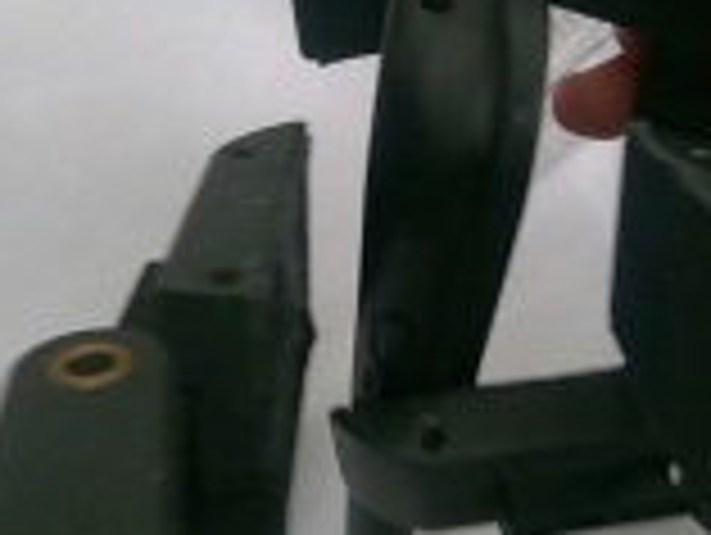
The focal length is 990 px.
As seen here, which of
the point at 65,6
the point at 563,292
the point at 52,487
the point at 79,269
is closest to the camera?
the point at 52,487

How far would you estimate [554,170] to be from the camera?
1.145 feet

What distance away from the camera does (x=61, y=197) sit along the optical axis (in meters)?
0.266

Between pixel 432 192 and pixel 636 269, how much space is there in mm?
23

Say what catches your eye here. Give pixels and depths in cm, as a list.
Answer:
- case (450, 106): 10.3 cm

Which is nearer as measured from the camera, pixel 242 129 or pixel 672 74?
pixel 672 74

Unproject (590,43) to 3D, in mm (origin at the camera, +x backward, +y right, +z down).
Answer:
(-379, 92, -88)

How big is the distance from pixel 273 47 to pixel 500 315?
11.3 cm

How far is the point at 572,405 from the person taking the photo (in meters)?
0.113

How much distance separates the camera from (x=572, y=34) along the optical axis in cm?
37.7

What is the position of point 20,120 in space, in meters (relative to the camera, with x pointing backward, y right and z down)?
(-0.271, -0.093, -0.041)

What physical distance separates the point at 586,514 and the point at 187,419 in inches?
2.30

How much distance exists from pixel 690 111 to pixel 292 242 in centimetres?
10.5

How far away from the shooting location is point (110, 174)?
0.275m

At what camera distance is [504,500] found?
0.376 ft

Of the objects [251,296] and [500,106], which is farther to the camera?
[500,106]

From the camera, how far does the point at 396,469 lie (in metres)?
0.111

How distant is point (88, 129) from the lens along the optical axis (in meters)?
0.279
